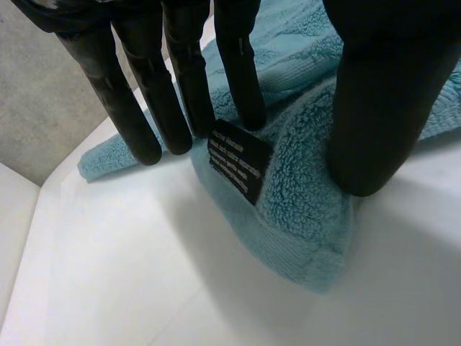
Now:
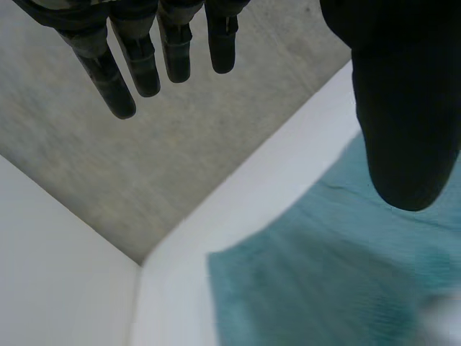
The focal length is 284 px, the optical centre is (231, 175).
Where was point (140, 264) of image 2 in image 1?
[41, 186]
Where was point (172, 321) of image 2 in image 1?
[70, 213]
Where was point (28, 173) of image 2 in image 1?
out of view
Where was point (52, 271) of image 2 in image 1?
out of view
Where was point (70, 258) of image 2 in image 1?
out of view
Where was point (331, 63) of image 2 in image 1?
out of view
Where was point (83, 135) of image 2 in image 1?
out of view
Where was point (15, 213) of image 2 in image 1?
out of view
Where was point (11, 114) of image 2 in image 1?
out of view
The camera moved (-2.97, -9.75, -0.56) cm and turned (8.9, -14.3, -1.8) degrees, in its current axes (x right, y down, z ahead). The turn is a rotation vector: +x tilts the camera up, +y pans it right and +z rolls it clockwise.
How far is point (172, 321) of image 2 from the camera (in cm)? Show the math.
In image 1: (70, 213)
Lens distortion: small
Without the rotation = (70, 213) rotated by (-8.9, 14.3, 1.8) degrees = (149, 249)
Disparity in y = 249 − 321 = -72 px
Pixels from centre = 249 − 175 = 74 px
Depth = (focal length × move down − pixels from centre × move ahead) / disparity = (284 × (-9.75) − 74 × (-0.56)) / (-72) = (-2769 − (-41.44)) / (-72) = -2727.56 / (-72) = 37.9 cm
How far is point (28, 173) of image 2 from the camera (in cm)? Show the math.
In image 1: out of view, so can't triangulate
Depth by eye ≈ 56.0 cm
